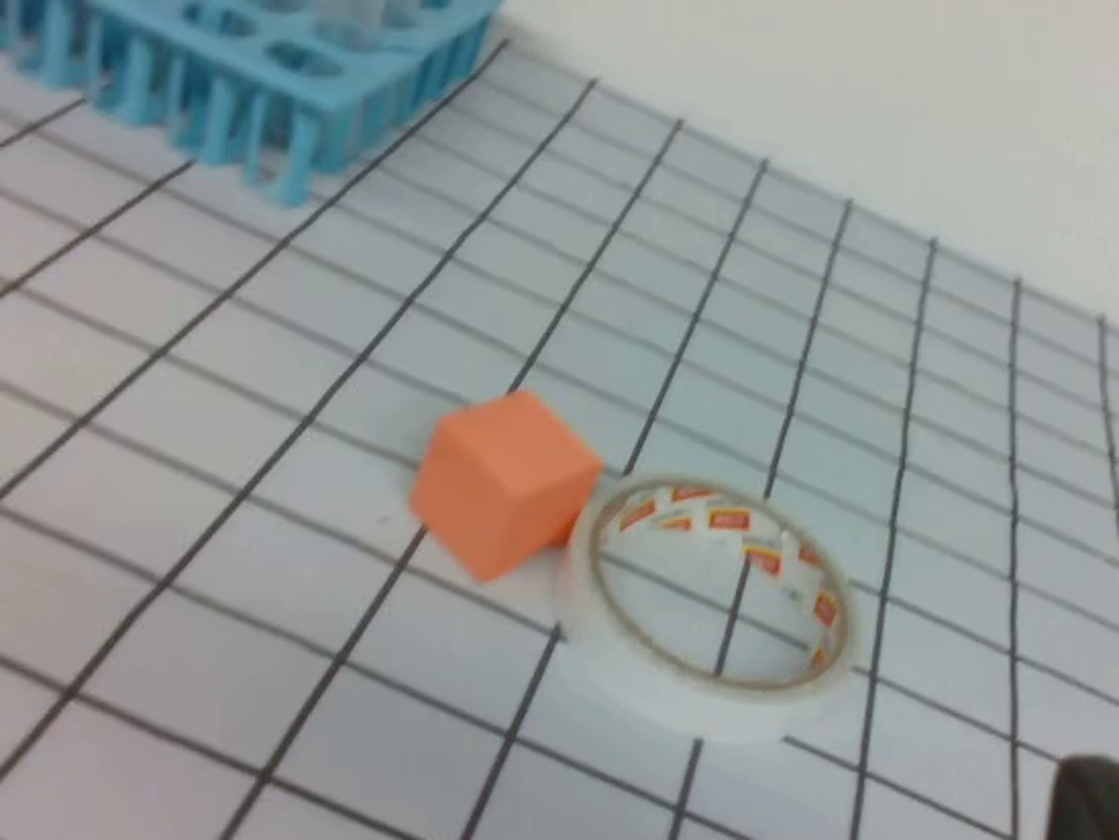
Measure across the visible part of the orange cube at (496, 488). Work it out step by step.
True span ≈ 4.9 cm
Opposite edges: (442, 543), (563, 422)
Apparent span = √((563 − 442)² + (543 − 422)²) = 171 px
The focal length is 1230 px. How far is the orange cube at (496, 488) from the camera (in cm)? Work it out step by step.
Depth = focal length × true span / apparent span = 1230 × 4.9 / 171 = 35.2 cm
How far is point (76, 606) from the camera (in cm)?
29.7
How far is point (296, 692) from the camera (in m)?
0.30
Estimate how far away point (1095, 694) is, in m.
0.42
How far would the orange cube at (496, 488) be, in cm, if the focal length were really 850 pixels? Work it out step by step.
Depth = focal length × true span / apparent span = 850 × 4.9 / 171 = 24.4 cm
